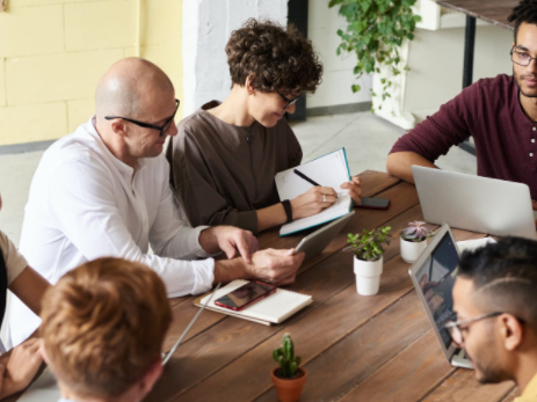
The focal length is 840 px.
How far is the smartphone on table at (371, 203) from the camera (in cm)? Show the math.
Edges: (353, 204), (389, 206)
Physical size: about 11.6 cm
Size in pixels = sqrt((389 - 353)^2 + (206 - 204)^2) = 36 px
Distance = focal length * physical size / size in pixels = 840 * 11.6 / 36 = 270.7 cm
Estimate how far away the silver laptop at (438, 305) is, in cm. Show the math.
Edges: (444, 224), (459, 367)
Physical size: about 32.6 cm
Size in pixels = sqrt((459 - 444)^2 + (367 - 224)^2) = 144 px
Distance = focal length * physical size / size in pixels = 840 * 32.6 / 144 = 190.2 cm
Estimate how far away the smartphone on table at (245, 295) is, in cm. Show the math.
Edges: (214, 303), (276, 287)
Physical size: about 16.2 cm
Size in pixels = sqrt((276 - 214)^2 + (303 - 287)^2) = 64 px
Distance = focal length * physical size / size in pixels = 840 * 16.2 / 64 = 212.6 cm
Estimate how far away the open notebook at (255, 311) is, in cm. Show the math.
Edges: (193, 302), (312, 299)
Physical size: about 29.4 cm
Size in pixels = sqrt((312 - 193)^2 + (302 - 299)^2) = 119 px
Distance = focal length * physical size / size in pixels = 840 * 29.4 / 119 = 207.5 cm
